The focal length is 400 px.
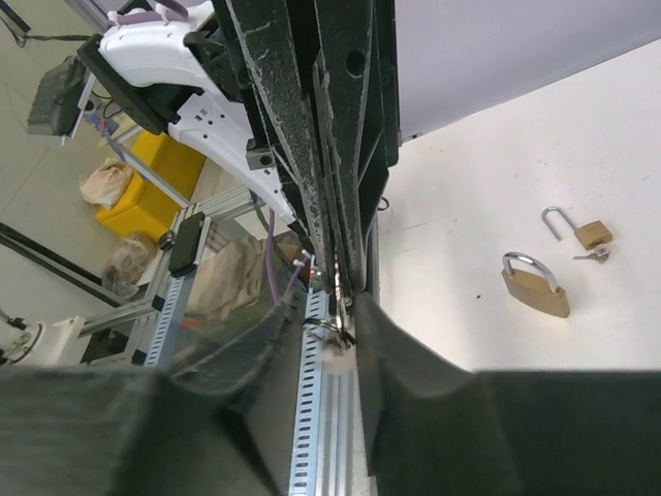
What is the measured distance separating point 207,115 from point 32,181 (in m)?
2.430

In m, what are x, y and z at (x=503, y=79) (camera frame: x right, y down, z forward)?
(0.311, -0.311, 0.722)

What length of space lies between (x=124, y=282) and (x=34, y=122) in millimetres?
2000

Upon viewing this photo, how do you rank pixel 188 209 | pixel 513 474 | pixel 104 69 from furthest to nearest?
pixel 188 209 > pixel 104 69 > pixel 513 474

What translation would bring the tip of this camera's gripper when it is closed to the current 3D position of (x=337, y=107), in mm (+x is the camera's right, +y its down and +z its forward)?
(3, -69, -4)

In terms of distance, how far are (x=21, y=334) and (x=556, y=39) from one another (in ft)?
3.982

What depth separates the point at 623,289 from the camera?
0.418 m

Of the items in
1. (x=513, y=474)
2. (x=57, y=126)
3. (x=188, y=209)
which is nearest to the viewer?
(x=513, y=474)

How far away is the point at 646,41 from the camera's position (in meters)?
0.633

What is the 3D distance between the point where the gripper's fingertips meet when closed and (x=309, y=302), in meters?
0.500

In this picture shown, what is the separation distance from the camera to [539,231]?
0.504 m

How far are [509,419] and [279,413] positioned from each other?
6.2cm

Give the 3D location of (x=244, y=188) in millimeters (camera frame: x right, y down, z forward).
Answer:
(-211, -149, 965)

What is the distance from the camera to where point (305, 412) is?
534 mm

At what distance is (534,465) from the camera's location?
0.098 feet

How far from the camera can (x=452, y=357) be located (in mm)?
472

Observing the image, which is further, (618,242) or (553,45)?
(553,45)

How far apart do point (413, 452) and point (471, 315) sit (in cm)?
46.1

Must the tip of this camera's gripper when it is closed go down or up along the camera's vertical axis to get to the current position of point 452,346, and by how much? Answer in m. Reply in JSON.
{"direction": "down", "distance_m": 0.097}

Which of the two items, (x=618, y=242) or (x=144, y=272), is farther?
(x=144, y=272)

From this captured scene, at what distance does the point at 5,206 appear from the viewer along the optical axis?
2155 mm

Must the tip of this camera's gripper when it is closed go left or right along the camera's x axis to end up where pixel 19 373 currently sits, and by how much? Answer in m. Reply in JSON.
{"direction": "left", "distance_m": 0.026}

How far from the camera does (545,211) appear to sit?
1.685ft

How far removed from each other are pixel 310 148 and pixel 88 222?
287.2 cm

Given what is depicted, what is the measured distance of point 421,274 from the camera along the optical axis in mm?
561

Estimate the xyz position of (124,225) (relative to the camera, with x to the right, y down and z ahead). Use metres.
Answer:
(-1.357, -0.163, 2.611)

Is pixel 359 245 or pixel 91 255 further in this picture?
pixel 91 255
